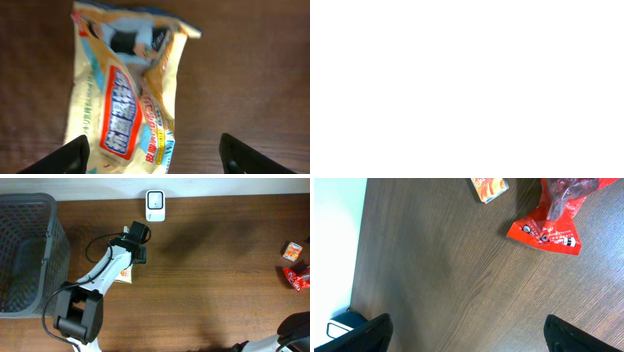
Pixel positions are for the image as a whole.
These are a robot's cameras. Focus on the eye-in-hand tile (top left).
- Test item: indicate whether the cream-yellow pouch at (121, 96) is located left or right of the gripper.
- Left.
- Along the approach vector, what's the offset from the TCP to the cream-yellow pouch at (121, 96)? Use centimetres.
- 5.3 cm.
